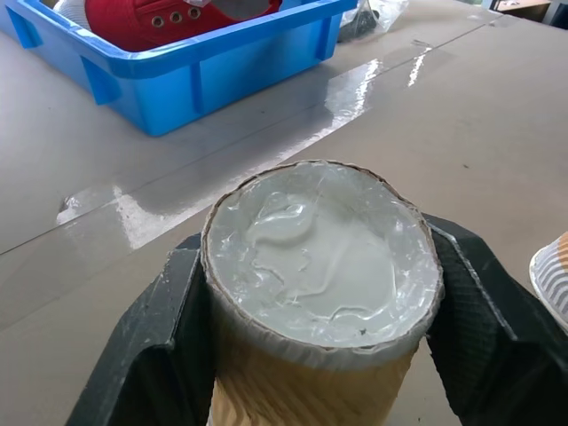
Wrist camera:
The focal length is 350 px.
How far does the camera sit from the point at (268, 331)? Around 6.2 centimetres
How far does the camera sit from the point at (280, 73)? Around 31.2 centimetres
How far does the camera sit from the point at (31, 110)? Around 26.2 centimetres
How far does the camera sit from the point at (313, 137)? Around 26.0 centimetres
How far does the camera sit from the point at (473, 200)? Around 21.7 centimetres
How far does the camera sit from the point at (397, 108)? Around 30.2 centimetres
